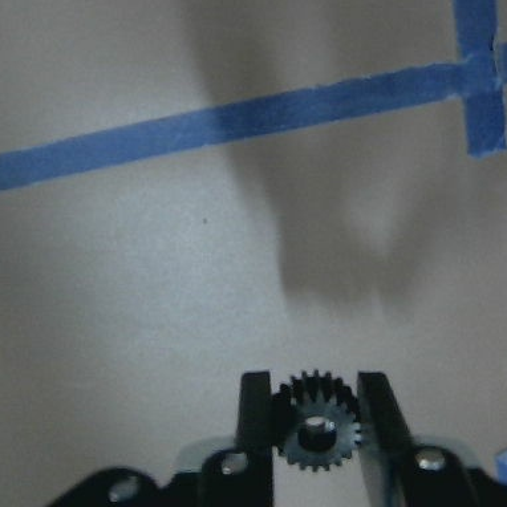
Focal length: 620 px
<question>Work out how far the gripper fingertips are from the small dark toothed bearing gear seen at (319,434). Roughly is fine.</question>
<answer>I'd put it at 9 mm.</answer>
